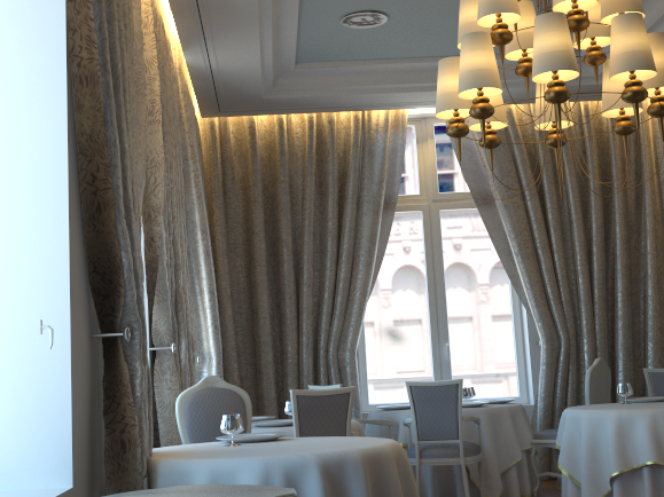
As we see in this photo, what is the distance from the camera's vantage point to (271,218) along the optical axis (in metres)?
11.2

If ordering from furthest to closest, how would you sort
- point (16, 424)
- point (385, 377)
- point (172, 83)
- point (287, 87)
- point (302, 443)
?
point (385, 377) → point (287, 87) → point (172, 83) → point (302, 443) → point (16, 424)

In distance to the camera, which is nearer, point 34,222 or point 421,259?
point 34,222

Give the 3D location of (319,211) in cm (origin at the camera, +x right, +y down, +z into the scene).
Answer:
(-14, -41, 1119)

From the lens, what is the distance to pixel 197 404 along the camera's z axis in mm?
6435

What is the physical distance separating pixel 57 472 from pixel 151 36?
346 cm

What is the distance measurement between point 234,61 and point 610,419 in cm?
446

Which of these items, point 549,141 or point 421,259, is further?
point 421,259

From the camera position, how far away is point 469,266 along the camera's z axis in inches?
711

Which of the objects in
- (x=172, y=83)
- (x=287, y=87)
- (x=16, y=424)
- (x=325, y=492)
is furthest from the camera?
(x=287, y=87)

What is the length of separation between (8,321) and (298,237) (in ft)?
22.5

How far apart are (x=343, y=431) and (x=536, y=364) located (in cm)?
482

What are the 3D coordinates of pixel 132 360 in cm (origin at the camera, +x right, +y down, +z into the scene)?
(-98, 55, 500)

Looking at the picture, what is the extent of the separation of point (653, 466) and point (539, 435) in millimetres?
1999

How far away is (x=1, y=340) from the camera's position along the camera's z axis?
4441 mm

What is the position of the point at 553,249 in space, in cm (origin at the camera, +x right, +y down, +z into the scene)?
(239, 0, 1111)

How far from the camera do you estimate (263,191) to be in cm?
1125

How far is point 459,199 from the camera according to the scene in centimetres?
1161

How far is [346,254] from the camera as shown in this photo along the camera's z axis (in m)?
10.9

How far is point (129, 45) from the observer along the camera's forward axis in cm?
545

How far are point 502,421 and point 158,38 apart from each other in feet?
15.3

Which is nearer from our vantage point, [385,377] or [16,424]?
[16,424]

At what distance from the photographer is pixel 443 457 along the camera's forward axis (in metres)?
8.50
